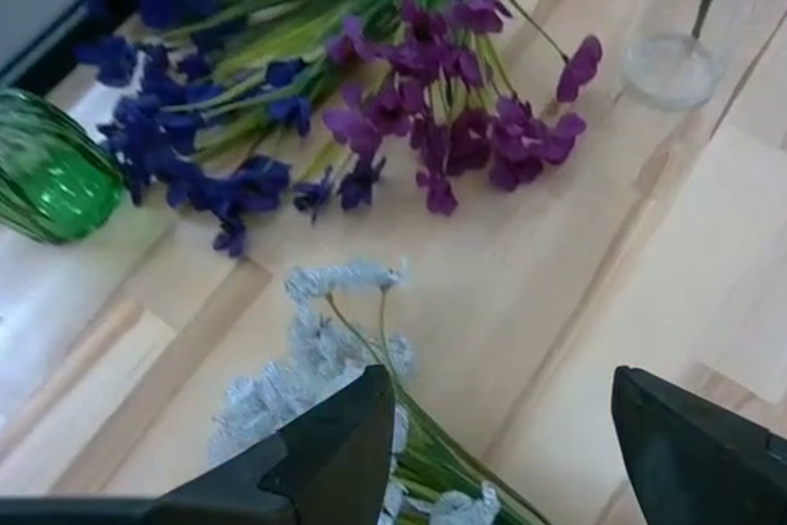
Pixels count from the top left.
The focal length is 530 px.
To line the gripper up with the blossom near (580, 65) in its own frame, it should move 5.6 centimetres right and 7.6 centimetres up.
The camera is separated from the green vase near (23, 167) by 25.5 centimetres.
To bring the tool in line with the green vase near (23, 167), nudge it left.
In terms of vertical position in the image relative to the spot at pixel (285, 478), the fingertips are further up.
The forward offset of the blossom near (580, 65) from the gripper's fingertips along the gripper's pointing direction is 21.3 centimetres.
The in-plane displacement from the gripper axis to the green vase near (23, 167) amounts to 22.4 centimetres left and 2.8 centimetres up.
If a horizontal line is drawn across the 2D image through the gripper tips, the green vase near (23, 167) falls above it.
